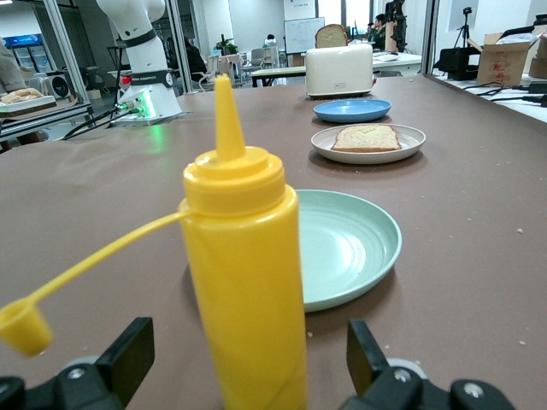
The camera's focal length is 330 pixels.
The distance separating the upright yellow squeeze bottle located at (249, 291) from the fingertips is 1.9 in.
